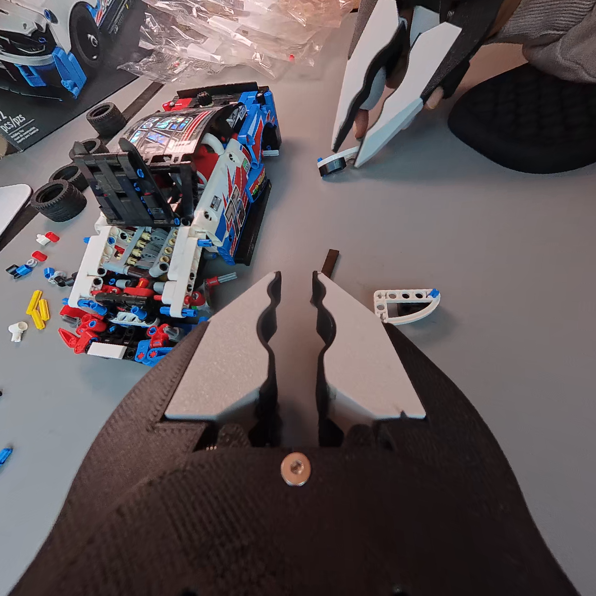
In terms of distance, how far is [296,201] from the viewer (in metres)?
0.232

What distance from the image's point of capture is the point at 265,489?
0.155ft

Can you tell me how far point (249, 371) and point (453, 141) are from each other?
0.283 m

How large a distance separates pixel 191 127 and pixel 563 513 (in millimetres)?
302

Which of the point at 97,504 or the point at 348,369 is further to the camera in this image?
the point at 348,369

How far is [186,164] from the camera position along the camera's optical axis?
168 millimetres

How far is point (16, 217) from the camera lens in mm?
292

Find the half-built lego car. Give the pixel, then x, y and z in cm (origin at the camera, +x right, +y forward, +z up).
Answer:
(180, 209), at (-8.3, 17.7, 6.3)

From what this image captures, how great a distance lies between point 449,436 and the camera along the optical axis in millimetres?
60

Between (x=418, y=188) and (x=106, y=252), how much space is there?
25.4 cm

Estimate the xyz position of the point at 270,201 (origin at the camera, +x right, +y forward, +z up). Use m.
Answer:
(-0.026, 0.238, 0.091)

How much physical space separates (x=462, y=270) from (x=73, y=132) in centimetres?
54.4

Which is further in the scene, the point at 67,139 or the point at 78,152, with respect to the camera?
the point at 67,139

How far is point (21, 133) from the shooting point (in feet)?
1.188

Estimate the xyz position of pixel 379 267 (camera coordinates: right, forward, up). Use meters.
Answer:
(0.061, 0.185, 0.023)

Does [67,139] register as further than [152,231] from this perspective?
Yes

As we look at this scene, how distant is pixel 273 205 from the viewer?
23.5 cm

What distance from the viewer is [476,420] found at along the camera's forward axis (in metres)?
0.063
